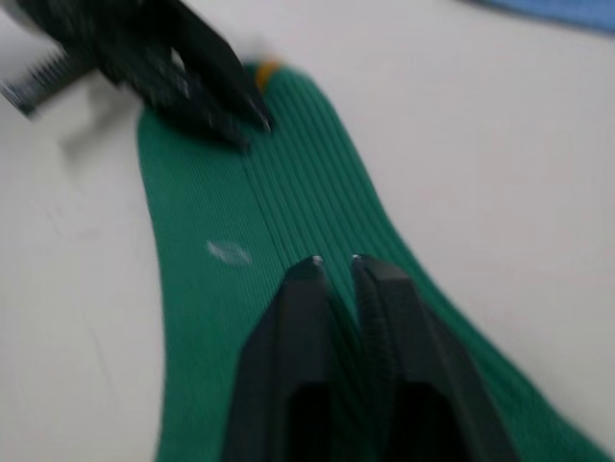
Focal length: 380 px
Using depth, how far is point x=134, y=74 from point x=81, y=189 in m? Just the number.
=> 0.049
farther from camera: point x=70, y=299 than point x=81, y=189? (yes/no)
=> no
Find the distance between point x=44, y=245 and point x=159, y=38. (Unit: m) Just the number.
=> 0.096
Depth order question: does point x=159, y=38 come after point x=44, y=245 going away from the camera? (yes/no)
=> yes
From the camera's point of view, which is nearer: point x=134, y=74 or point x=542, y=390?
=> point x=542, y=390
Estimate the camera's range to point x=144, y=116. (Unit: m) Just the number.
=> 0.169
